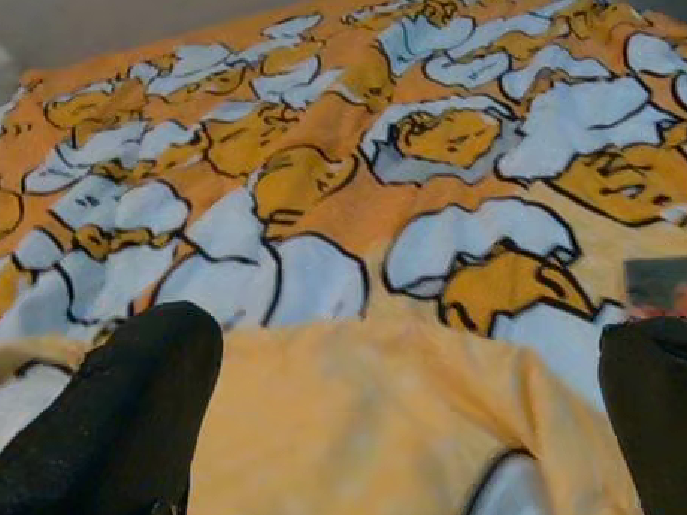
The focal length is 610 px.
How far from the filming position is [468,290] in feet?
1.30

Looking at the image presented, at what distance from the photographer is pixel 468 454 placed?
0.28m

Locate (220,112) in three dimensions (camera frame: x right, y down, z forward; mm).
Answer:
(-155, -181, 788)

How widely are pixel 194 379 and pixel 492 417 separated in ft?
0.77

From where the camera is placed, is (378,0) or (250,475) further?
(378,0)

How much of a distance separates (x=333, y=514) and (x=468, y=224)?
26.2 centimetres

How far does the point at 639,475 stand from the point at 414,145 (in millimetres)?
530

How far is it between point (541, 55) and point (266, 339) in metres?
0.52

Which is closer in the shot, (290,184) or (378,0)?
(290,184)

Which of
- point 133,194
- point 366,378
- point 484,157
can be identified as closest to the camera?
point 366,378

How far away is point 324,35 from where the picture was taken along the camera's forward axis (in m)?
0.99

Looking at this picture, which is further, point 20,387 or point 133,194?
point 133,194

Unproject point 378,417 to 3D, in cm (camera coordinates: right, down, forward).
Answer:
(1.8, 8.1, 30.6)

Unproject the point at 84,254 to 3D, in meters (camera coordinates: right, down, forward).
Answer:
(-0.224, -0.002, 0.537)

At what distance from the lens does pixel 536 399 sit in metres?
0.29

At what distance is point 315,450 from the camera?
0.29m

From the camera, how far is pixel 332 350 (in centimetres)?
35.3

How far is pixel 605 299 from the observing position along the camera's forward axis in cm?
37.0

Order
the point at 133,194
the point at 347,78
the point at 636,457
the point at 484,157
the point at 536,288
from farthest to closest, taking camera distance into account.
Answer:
the point at 347,78 > the point at 133,194 > the point at 484,157 > the point at 536,288 > the point at 636,457

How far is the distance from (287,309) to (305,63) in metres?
0.56

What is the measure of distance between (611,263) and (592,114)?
22.8 cm

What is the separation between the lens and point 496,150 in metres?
0.55

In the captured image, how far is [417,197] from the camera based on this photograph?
0.51 meters
